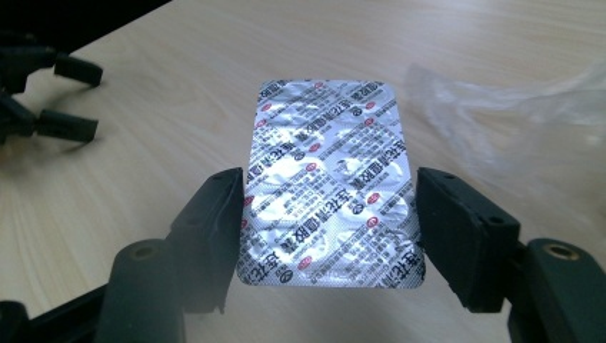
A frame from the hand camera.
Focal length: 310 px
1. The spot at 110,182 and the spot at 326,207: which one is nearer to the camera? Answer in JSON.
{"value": "spot at 326,207"}
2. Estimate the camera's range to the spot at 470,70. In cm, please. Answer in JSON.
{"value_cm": 26.1}
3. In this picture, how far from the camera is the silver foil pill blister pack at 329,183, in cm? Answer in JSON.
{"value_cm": 9.7}
